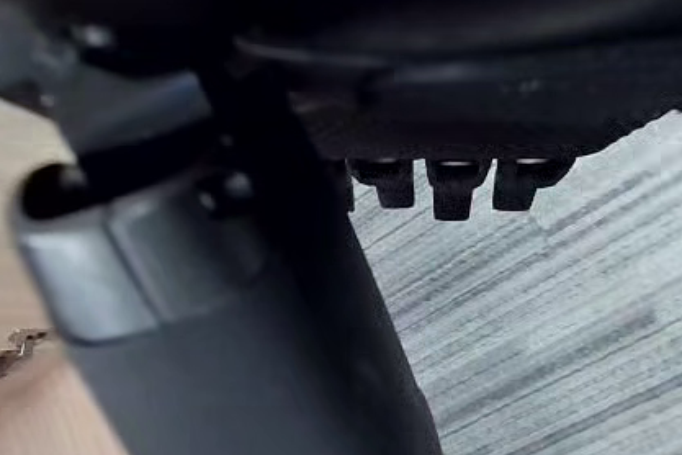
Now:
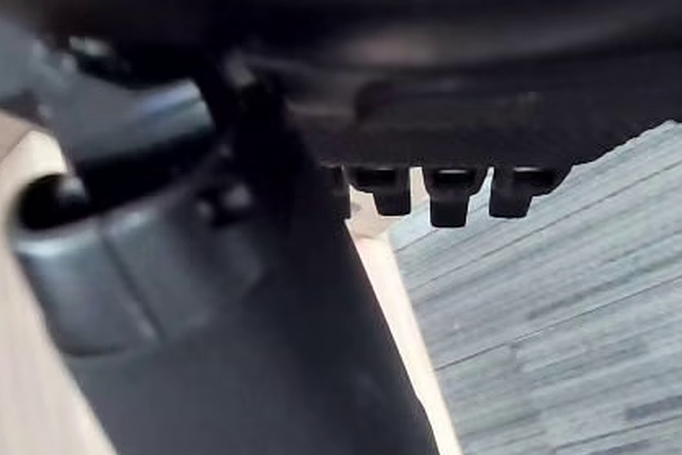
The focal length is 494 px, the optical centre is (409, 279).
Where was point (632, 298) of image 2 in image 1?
hidden
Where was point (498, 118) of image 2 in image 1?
on the gripper
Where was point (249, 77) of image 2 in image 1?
on the gripper
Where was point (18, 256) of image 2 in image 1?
on the gripper
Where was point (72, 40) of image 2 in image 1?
on the gripper
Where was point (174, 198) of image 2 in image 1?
on the gripper
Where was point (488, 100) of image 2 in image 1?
on the gripper
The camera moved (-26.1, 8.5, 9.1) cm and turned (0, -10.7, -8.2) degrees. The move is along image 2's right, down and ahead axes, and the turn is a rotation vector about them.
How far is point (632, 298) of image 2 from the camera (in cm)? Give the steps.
In image 1: hidden, so can't triangulate
Depth by eye ≈ 57.6 cm
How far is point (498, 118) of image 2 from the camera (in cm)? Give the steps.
In image 1: it moves with the camera, so can't triangulate
Depth by eye ≈ 6.2 cm
